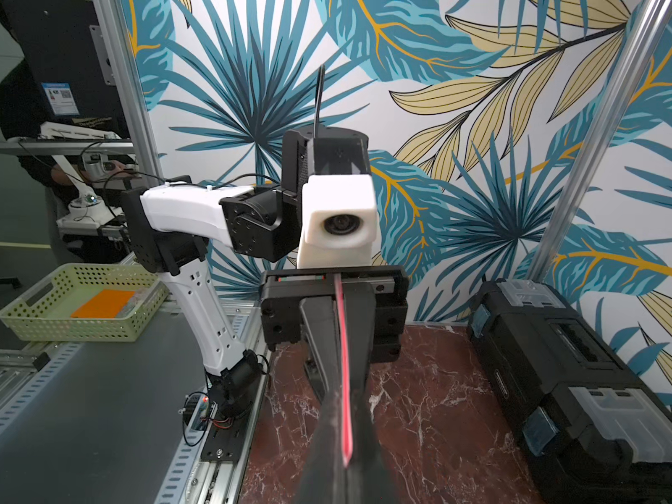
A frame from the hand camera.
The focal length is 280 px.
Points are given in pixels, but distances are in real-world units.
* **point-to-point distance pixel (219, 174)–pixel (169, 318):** 411 millimetres
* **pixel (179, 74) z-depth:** 591 millimetres
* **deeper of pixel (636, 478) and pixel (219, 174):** pixel (219, 174)
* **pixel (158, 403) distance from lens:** 622 millimetres
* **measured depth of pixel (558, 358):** 523 millimetres
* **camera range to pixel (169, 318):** 813 millimetres
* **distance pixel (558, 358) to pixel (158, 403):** 815 millimetres
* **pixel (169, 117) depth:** 636 millimetres
